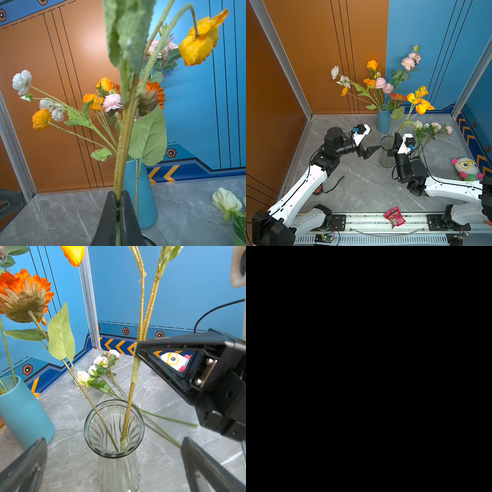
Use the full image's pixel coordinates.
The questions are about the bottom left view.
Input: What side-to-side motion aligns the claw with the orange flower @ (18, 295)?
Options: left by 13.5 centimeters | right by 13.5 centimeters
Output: left by 13.5 centimeters
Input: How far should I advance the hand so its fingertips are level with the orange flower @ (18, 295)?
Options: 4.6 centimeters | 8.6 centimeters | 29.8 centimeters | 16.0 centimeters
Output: 16.0 centimeters
